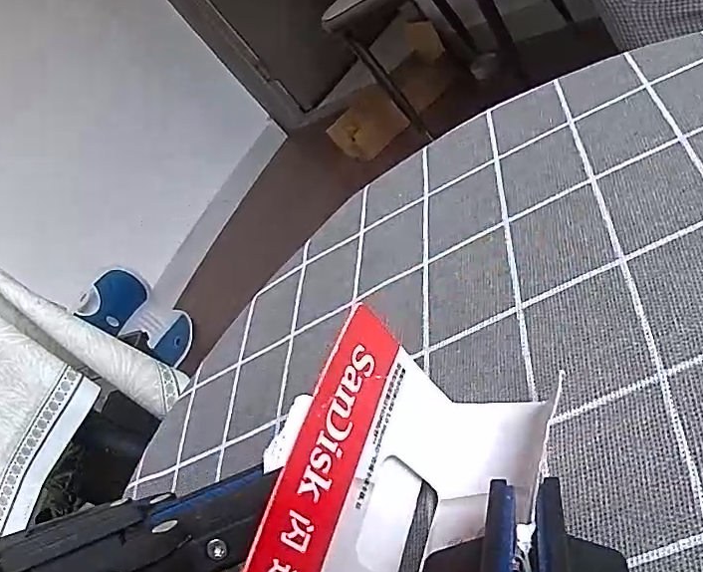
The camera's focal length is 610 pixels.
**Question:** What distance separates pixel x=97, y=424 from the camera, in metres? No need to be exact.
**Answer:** It's 0.79 m away.

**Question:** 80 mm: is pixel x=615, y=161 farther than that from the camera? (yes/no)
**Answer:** yes

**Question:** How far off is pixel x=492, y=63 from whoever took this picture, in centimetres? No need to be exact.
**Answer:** 158 cm or so.

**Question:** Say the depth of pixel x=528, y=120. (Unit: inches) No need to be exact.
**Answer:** Roughly 9 in.

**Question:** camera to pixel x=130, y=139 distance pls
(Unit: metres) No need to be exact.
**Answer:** The camera is 2.02 m from pixel x=130, y=139.

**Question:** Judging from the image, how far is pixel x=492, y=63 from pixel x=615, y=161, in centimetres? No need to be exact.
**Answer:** About 154 cm apart.

